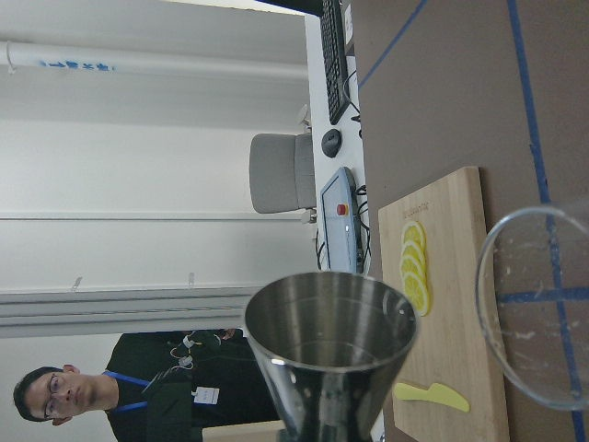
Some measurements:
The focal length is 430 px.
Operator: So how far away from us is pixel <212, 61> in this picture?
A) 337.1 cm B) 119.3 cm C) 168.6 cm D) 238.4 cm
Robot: D
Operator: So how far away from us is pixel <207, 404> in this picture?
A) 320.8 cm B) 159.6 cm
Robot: B
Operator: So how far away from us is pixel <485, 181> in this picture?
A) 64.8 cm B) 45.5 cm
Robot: B
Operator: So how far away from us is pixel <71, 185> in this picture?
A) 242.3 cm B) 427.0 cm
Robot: A
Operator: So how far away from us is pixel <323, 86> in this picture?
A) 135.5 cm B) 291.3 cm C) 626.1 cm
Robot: A
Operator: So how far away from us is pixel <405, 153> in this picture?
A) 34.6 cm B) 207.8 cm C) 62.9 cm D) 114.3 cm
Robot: C
